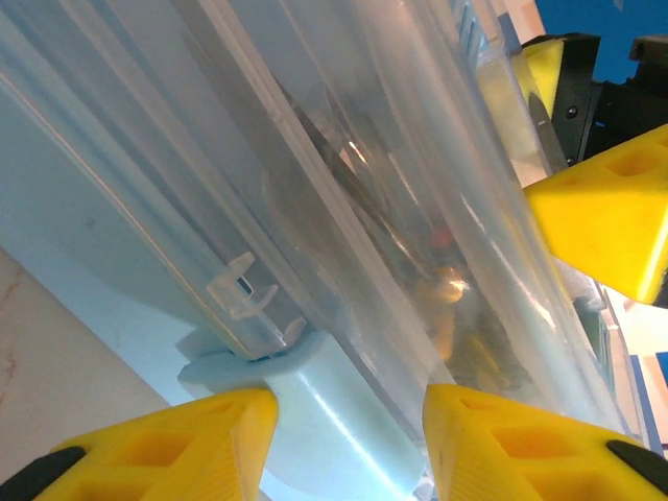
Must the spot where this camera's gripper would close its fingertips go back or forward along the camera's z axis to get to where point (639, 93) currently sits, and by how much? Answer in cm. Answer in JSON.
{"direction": "forward", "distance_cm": 8.4}

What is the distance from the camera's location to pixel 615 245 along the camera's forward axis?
4.08 inches

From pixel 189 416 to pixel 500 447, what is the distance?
53mm

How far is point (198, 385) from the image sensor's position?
10.1cm

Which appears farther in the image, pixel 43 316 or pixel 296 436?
pixel 43 316

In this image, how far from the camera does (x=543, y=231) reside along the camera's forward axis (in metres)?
0.115

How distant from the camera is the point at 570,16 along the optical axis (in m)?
0.535

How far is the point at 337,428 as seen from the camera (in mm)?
93

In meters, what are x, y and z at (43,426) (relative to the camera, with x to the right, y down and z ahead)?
(-0.080, 0.049, 0.112)

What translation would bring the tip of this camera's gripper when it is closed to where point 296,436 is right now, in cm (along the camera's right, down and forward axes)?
(-1.0, 0.9, 0.3)

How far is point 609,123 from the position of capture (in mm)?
192

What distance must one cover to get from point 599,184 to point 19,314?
164 millimetres

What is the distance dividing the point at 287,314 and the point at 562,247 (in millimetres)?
78

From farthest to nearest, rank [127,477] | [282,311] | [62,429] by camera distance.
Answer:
[62,429] → [282,311] → [127,477]

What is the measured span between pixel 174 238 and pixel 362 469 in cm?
6.8

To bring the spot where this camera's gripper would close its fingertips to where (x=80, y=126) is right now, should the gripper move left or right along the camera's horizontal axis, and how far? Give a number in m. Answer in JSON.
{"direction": "left", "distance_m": 0.048}

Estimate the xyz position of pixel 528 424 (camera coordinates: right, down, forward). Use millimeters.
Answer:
(34, 30, 70)

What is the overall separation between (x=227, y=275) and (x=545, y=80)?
175 millimetres

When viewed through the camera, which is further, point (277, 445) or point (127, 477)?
point (277, 445)

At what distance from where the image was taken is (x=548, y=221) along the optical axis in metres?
0.114

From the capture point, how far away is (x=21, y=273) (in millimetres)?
117

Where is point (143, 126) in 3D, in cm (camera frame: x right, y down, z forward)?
(-3.7, -2.4, 7.8)

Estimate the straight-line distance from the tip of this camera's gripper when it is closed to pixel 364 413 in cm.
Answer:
0.8

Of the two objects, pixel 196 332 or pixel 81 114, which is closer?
pixel 81 114

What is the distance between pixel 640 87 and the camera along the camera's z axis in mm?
178

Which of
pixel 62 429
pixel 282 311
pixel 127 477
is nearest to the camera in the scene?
pixel 127 477

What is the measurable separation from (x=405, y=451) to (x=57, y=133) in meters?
0.105
